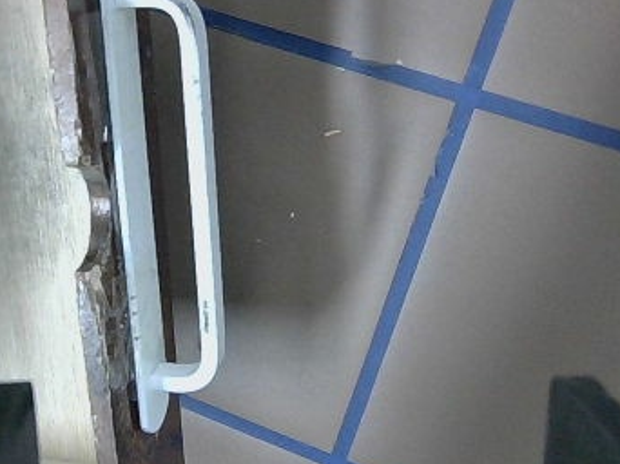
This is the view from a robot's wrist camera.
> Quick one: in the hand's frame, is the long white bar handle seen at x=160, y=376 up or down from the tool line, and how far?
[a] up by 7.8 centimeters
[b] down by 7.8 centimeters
[b] down by 7.8 centimeters
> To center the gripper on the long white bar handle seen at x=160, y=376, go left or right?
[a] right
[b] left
[b] left
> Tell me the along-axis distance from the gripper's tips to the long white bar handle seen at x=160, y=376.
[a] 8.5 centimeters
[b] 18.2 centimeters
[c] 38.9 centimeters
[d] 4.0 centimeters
[b] 18.2 centimeters
